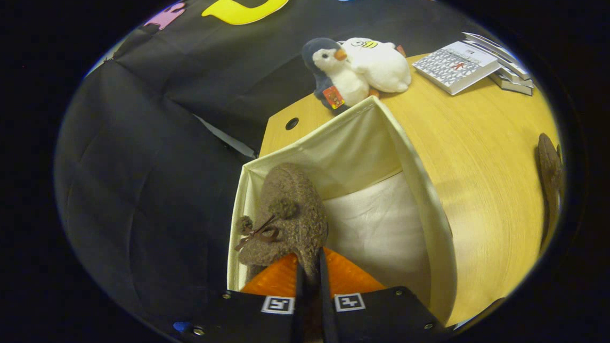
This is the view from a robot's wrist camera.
For the penguin seen at (330,71) versus the fuzzy brown shoe seen at (287,212), closer to the camera is the fuzzy brown shoe.
Along the camera's viewing axis, pixel (449,163) is 21.7 cm out.
Comparing how far pixel (408,103) and pixel (225,63) are from the camera, the nearer is pixel (408,103).
Taking depth into account, the fuzzy brown shoe seen at (287,212) and the penguin seen at (330,71) are 33.7 cm apart.
Measured point to point, pixel (408,103) and pixel (251,72) are 60.5 cm apart.
